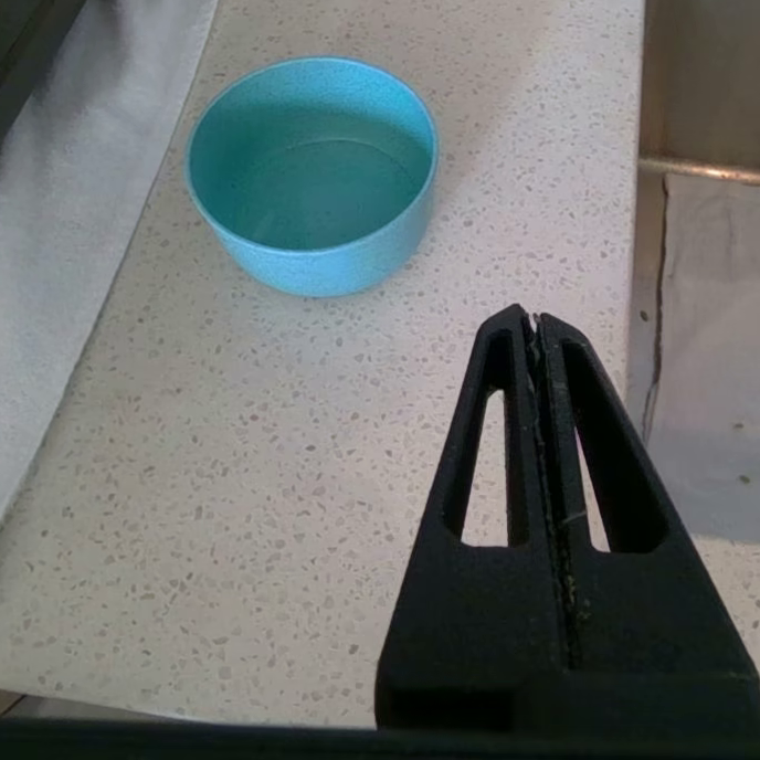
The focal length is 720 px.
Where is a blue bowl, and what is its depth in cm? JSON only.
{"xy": [312, 148], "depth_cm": 35.1}
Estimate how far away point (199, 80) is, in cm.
39.6
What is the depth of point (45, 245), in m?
0.34
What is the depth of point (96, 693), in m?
0.27
